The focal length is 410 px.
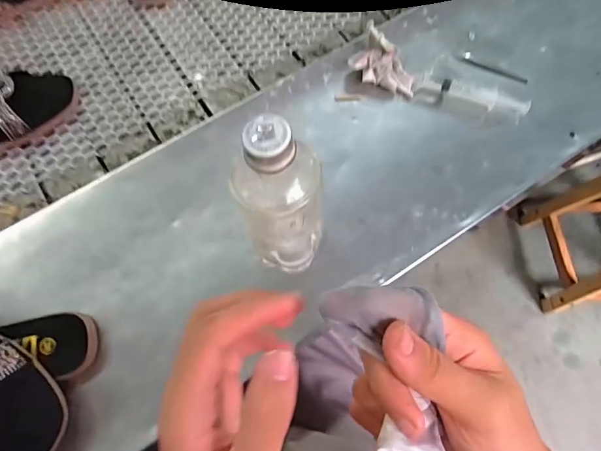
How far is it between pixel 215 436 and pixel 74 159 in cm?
38.0

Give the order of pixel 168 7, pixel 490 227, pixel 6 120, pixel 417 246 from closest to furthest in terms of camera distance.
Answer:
pixel 417 246, pixel 6 120, pixel 168 7, pixel 490 227

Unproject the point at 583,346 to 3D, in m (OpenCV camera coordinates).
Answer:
(0.740, 0.316, 1.078)

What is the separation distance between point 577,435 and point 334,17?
1122 mm

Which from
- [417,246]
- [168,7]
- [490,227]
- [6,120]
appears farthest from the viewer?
[490,227]

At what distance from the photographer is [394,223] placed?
400 mm

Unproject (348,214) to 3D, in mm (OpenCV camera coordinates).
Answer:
(47, -11, 403)

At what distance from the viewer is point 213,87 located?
48.7cm

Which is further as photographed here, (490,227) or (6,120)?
(490,227)

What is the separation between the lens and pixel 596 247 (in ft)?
3.81

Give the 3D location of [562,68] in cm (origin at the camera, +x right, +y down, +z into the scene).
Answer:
(29.7, -17.7, 46.7)

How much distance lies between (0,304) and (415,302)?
38.4cm

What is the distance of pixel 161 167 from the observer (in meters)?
0.41

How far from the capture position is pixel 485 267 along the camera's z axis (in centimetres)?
110.2

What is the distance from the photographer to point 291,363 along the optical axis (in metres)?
0.19

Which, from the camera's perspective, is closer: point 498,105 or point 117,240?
point 117,240

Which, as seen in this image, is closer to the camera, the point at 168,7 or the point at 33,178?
the point at 33,178

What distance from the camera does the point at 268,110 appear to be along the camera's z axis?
0.44 metres

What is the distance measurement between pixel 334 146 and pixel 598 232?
109.6cm

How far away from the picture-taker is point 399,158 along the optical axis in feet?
1.40

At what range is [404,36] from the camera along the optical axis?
0.47 meters

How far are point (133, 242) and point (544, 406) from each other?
3.719ft

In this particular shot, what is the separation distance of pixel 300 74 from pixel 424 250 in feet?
0.76
